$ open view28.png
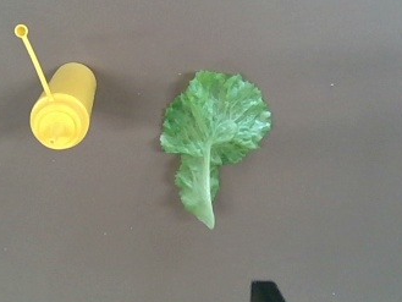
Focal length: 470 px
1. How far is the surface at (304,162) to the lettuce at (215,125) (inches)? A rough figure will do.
5 inches.
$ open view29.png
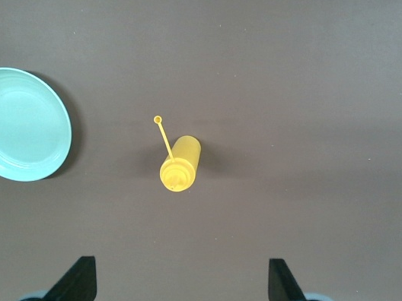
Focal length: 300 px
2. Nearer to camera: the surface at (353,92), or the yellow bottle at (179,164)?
The yellow bottle at (179,164).
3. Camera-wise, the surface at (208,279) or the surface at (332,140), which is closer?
The surface at (332,140).
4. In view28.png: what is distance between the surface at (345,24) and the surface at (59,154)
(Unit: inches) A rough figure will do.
14 inches.
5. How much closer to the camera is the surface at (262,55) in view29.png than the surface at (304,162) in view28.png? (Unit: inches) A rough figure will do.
4 inches.
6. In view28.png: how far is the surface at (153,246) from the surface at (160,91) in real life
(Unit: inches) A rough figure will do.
8 inches.
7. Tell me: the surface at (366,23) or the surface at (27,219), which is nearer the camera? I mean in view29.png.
The surface at (366,23).
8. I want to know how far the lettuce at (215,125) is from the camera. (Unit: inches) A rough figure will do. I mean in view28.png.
20 inches.
